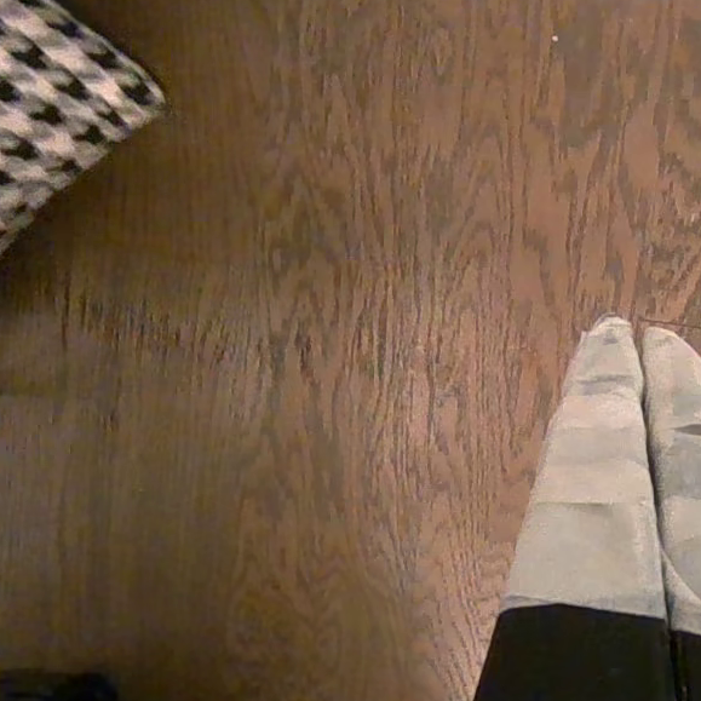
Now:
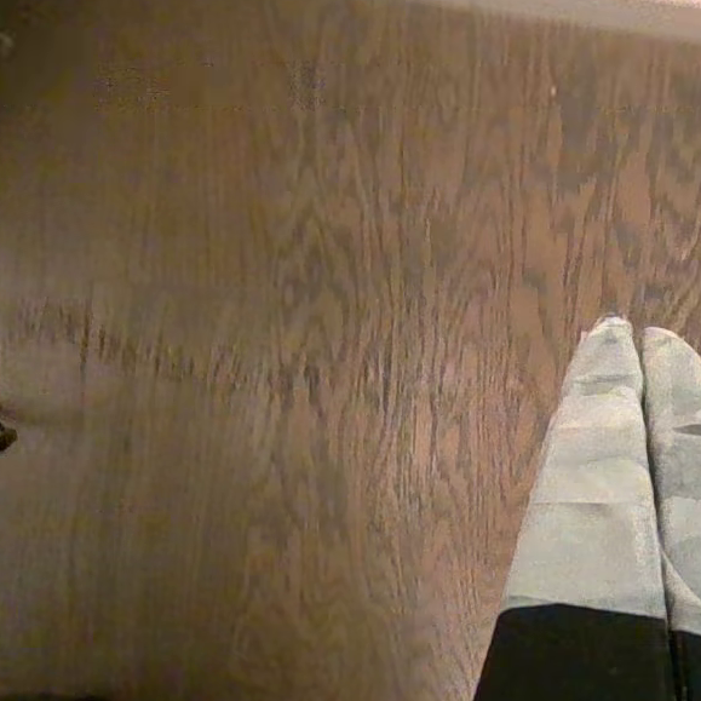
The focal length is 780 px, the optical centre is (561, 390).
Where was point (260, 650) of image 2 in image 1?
[257, 624]
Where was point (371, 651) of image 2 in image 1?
[369, 626]
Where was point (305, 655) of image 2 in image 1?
[303, 629]
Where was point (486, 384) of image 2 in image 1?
[485, 353]
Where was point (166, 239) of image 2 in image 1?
[146, 200]
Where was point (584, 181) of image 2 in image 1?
[588, 137]
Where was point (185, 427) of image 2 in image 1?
[173, 399]
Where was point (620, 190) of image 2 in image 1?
[626, 147]
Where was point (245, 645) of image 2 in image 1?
[241, 620]
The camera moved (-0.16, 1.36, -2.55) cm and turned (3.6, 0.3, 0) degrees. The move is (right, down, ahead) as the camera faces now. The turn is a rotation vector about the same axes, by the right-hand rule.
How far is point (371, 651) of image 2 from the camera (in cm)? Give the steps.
Same point in image 1: (369, 626)
Lens distortion: small
Corrected for the turn = (369, 626) rotated by (-3.6, -0.3, 0) degrees = (360, 681)
Parallax in y = 681 - 651 = 30 px
Pixels from centre = 681 - 390 = 291 px
Depth = (focal length · move down - pixels from centre · move ahead) / parallax = (780 · 1.36 - 291 · (-2.55)) / 30 = (1060.8 - (-742.05)) / 30 = 1802.85 / 30 = 60.1 cm
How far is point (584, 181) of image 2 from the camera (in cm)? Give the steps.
Same point in image 1: (588, 137)
Lens distortion: small
Corrected for the turn = (588, 137) rotated by (-3.6, -0.3, 0) degrees = (583, 190)
Parallax in y = 190 - 181 = 9 px, too small to triangulate
Depth by eye ≈ 58.2 cm
